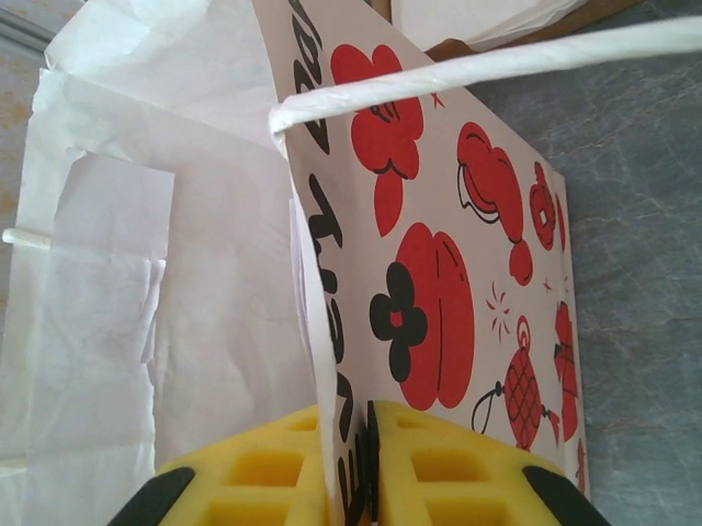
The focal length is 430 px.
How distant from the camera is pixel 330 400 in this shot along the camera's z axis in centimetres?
6.8

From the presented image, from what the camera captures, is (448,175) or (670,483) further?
(670,483)

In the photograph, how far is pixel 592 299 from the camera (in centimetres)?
26.9

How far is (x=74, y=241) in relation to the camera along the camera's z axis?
15.9cm

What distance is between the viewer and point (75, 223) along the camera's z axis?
0.159 meters

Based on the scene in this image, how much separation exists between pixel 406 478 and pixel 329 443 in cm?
1.3

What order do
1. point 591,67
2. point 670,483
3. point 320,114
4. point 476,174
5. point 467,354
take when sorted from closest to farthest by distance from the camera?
1. point 320,114
2. point 467,354
3. point 476,174
4. point 670,483
5. point 591,67

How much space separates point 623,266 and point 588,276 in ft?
0.067

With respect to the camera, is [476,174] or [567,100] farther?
[567,100]

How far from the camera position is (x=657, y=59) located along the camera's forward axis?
26.4cm

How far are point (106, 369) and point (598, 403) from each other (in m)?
0.267

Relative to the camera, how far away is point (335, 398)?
0.225ft

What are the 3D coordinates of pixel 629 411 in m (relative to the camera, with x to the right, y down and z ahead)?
(0.161, 0.090, 0.250)

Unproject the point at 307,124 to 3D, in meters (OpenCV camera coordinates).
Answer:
(-0.009, -0.025, 0.080)

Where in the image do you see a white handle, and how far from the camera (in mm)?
(494, 66), 67 mm

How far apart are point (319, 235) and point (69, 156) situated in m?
0.133

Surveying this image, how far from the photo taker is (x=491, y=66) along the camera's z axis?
0.219ft

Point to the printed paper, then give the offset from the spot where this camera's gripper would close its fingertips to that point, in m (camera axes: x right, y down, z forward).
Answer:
(439,275), offset (0.024, -0.030, 0.033)

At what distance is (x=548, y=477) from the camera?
60 mm
